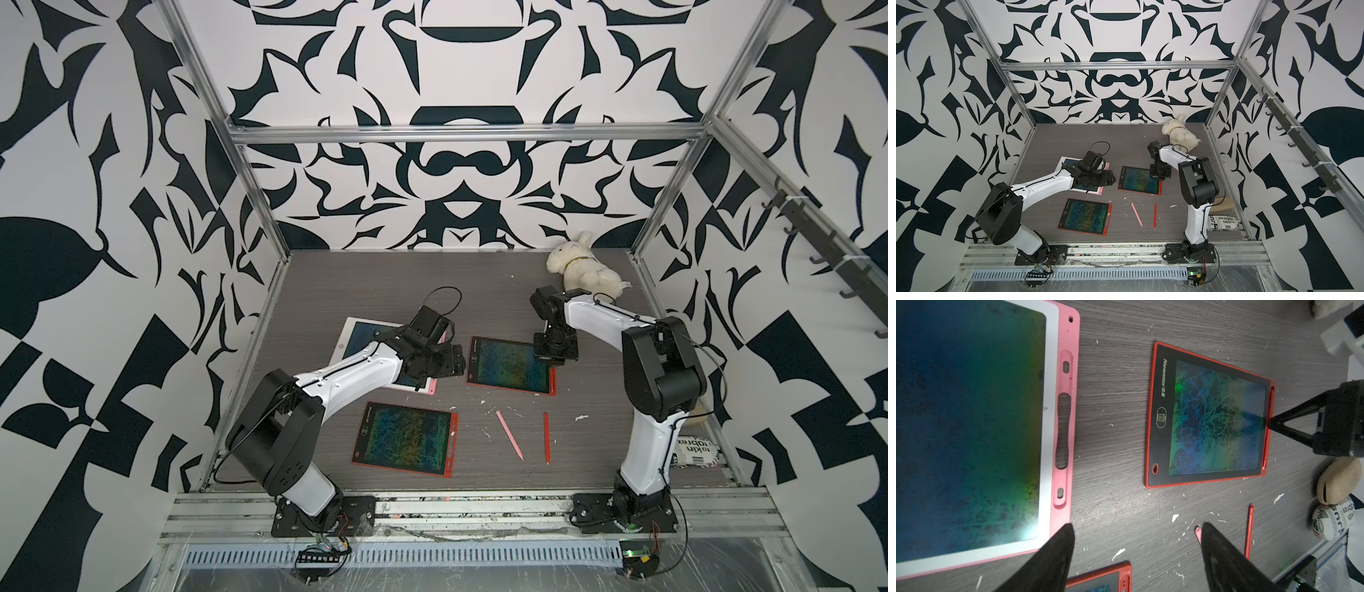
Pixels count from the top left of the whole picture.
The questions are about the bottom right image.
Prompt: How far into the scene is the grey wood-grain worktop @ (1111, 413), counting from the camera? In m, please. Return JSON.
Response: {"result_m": 0.15}

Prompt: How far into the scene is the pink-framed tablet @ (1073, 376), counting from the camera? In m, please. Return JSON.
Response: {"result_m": 0.14}

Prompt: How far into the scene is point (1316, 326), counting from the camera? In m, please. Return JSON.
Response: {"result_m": 0.30}

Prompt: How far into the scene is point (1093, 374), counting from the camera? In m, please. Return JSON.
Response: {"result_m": 0.14}

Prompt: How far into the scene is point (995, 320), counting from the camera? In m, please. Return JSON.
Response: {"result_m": 0.11}

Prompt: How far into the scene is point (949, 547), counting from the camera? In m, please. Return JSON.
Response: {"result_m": 0.11}

